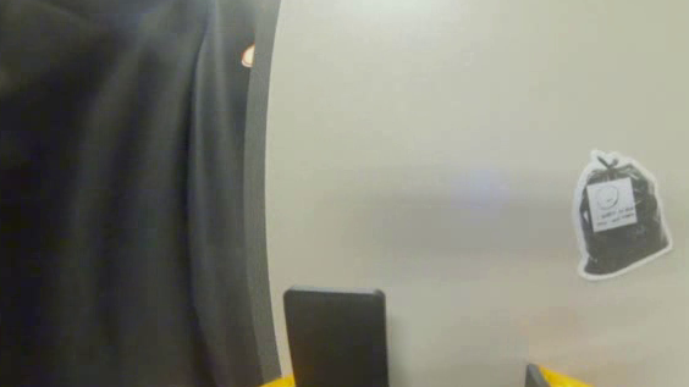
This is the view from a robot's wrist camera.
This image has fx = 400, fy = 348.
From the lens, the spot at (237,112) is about 0.697 m away.
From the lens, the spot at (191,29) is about 0.707 m away.
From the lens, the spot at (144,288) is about 0.623 m away.
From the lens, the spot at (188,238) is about 0.703 m away.
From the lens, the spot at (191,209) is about 0.701 m away.
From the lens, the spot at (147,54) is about 0.623 m away.
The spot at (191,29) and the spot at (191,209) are 0.403 m apart.
